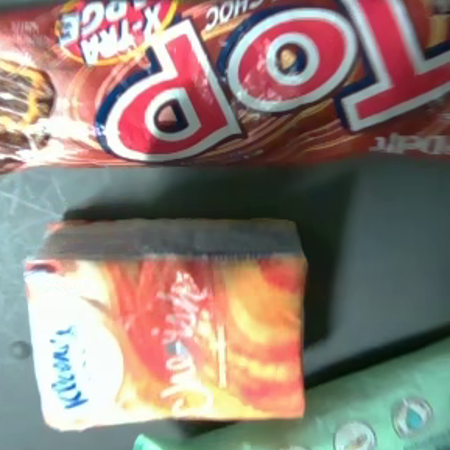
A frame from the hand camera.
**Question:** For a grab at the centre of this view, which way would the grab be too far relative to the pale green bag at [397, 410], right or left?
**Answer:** Left.

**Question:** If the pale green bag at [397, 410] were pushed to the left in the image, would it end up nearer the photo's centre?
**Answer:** Yes.

